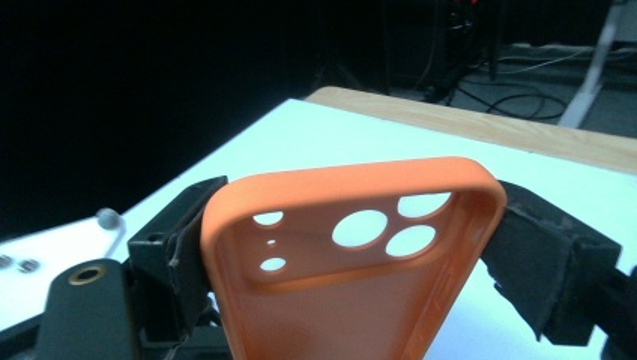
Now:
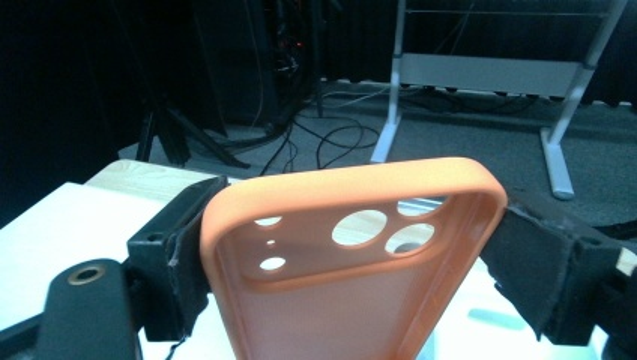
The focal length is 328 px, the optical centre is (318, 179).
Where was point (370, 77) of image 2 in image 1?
[558, 39]
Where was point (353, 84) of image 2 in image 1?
[534, 48]
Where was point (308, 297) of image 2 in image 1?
moved
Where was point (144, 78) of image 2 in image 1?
[323, 34]
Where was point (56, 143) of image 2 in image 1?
[251, 87]
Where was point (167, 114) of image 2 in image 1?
[336, 70]
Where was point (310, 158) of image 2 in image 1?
hidden
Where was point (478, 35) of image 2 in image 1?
out of view
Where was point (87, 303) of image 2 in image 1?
on the gripper
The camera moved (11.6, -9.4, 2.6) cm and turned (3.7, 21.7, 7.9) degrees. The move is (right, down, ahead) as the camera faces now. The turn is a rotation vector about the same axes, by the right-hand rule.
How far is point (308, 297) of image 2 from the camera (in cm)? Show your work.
Same point in image 1: it moved, so can't triangulate
Estimated depth ~ 9.3 cm
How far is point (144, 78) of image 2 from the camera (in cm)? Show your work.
Same point in image 1: (323, 34)
Lens distortion: small
With the camera's turn undone = (323, 34) rotated by (-3.7, -21.7, -7.9) degrees = (175, 58)
Parallax in x = 175 - 144 = 31 px
Pixels from centre = 175 - 318 = -143 px
Depth = (focal length * move right - pixels from centre * move ahead) / parallax = (328 * 11.6 - (-143) * 2.6) / 31 = (3804.8 - (-371.8)) / 31 = 4176.6 / 31 = 134.7 cm
